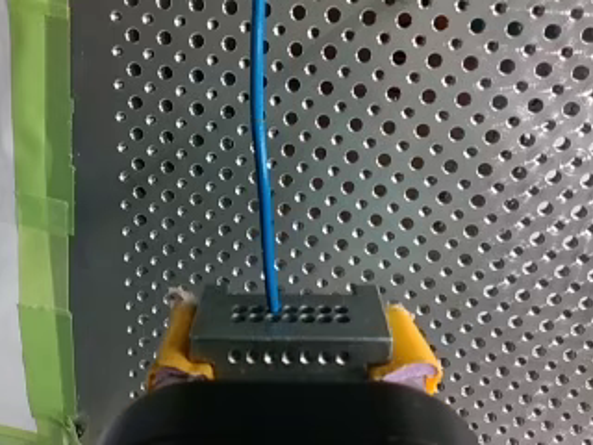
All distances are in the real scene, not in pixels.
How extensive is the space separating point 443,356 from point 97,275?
0.256 m

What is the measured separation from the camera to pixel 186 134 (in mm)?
360

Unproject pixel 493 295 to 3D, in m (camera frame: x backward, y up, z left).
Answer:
(-0.373, -0.049, -0.131)

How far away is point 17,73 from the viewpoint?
36.0 centimetres

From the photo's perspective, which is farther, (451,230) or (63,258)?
(63,258)

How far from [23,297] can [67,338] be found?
0.149 ft

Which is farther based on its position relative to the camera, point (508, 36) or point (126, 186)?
point (126, 186)

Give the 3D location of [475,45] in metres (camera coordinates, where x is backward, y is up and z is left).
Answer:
(-0.320, 0.099, -0.100)

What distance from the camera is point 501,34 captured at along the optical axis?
1.038ft

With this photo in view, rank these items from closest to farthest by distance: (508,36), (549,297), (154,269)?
(508,36), (549,297), (154,269)

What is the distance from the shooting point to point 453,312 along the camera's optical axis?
1.262 feet

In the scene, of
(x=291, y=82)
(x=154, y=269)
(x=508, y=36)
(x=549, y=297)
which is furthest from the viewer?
(x=154, y=269)

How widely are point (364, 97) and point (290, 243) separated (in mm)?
107

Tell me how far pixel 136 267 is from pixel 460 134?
0.238 m

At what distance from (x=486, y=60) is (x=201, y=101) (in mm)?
170

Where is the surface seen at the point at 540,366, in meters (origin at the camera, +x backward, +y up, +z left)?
(-0.386, -0.099, -0.167)

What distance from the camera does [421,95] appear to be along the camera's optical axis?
33.3cm

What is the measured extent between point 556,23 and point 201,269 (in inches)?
10.45

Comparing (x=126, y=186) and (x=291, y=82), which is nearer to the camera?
(x=291, y=82)

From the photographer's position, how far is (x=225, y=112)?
0.356 meters

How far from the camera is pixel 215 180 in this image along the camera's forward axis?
36.8 cm

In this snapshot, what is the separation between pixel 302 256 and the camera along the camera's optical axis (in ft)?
1.245

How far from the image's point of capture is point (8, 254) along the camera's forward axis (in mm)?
411
